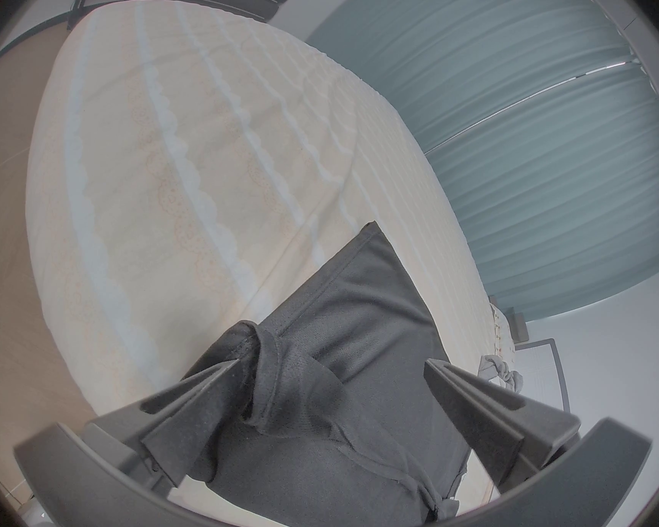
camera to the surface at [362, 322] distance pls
about 0.186 m
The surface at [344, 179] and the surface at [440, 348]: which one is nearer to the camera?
the surface at [344, 179]
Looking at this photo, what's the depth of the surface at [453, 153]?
about 1.221 m
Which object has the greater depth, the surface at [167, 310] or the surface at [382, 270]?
the surface at [382, 270]
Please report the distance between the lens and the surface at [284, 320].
about 0.135 m
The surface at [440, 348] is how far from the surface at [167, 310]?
about 0.382 m
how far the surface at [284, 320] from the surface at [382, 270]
about 0.144 m
